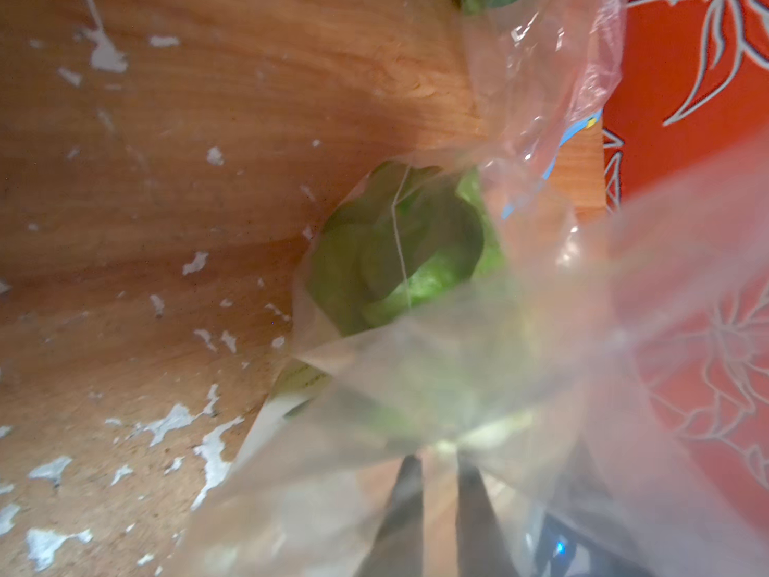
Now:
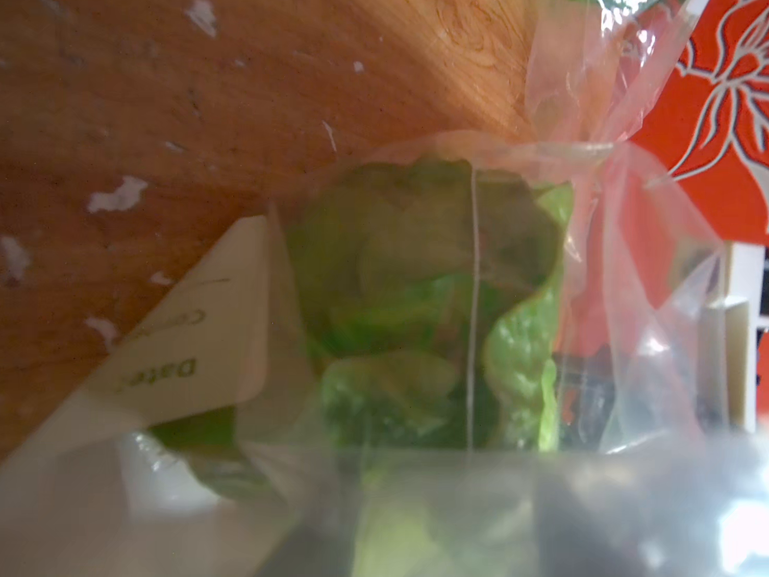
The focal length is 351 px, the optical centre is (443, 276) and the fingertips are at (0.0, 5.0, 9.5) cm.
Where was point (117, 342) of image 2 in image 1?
[211, 341]
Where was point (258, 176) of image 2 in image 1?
[267, 232]
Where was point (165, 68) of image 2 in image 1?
[202, 191]
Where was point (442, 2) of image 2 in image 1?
[371, 72]
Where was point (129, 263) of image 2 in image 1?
[208, 297]
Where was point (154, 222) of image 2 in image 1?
[215, 273]
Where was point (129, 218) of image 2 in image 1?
[203, 274]
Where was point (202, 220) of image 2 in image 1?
[240, 265]
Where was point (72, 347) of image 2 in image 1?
[191, 346]
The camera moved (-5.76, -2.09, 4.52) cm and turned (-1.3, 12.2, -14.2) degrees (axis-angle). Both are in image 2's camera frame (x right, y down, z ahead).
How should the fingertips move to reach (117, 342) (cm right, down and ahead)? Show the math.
In image 1: (211, 341)
Lens distortion: small
With the camera's turn undone = (211, 341) rotated by (1.3, -12.2, 14.2) degrees = (75, 264)
Shift in y = 264 - 342 = -78 px
Pixels from centre = 264 - 276 = -12 px
Depth = (focal length × move down - pixels from centre × move ahead) / shift = (351 × (-2.09) - (-12) × 4.52) / (-78) = (-733.59 - (-54.24)) / (-78) = -679.35 / (-78) = 8.7 cm
Right of the camera ≈ -8.2 cm
Down from the camera ≈ 1.5 cm
Offset = (right, down, depth) - fingertips = (-8.2, 1.5, 8.7) - (0.0, 5.0, 9.5) = (-8.2, -3.5, -0.8) cm
Between the fingers? no
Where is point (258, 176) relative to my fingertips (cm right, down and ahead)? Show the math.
In image 1: (267, 232)
Lens distortion: small
With the camera's turn undone = (267, 232) rotated by (1.3, -12.2, 14.2) degrees = (181, 159)
Shift in x = 181 - 258 = -77 px
Pixels from centre = 181 - 443 = -262 px
Depth = (focal length × move right - pixels from centre × move ahead) / shift = (351 × (-5.76) - (-262) × 4.52) / (-77) = (-2021.76 - (-1184.24)) / (-77) = -837.52 / (-77) = 10.9 cm
Right of the camera ≈ -5.8 cm
Down from the camera ≈ -2.9 cm
Offset = (right, down, depth) - fingertips = (-5.8, -2.9, 10.9) - (0.0, 5.0, 9.5) = (-5.8, -7.9, 1.4) cm
Between the fingers? no
